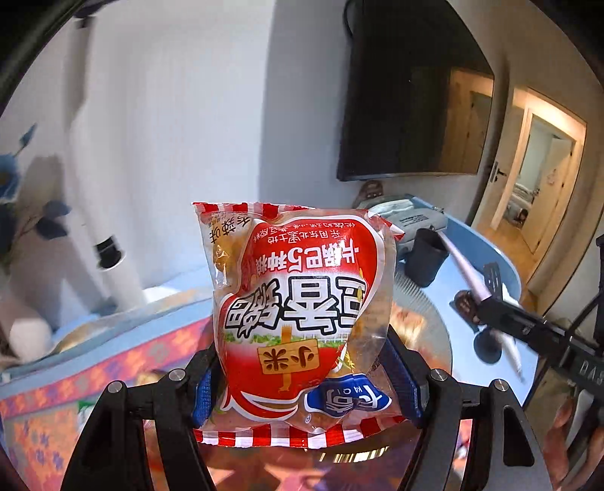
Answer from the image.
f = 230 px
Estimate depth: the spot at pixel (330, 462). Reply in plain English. The spot at pixel (330, 462) sits about 173 millimetres away.
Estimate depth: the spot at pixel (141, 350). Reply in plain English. The spot at pixel (141, 350) sits about 227 millimetres away.
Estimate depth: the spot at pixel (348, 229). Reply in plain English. The spot at pixel (348, 229) sits about 83 millimetres away.
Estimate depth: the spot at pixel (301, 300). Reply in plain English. The spot at pixel (301, 300) sits about 71 millimetres away.
